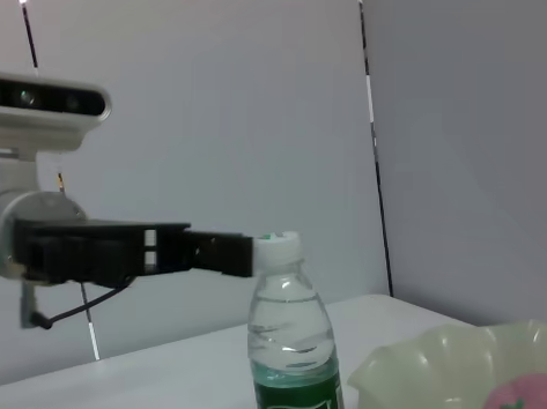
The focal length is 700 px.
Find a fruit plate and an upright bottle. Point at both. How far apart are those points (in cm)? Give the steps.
Fruit plate: at (420, 399), depth ≈ 55.3 cm
Upright bottle: at (301, 383), depth ≈ 45.6 cm
Gap in the image plane ≈ 10.8 cm
Depth gap = 55.3 − 45.6 = 9.7 cm
Straight-line distance = √(gap in the image plane² + depth gap²) = √(10.8² + 9.7²) = 14.5 cm
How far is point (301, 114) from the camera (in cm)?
87.8
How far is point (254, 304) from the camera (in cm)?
47.2
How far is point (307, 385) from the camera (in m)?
0.457
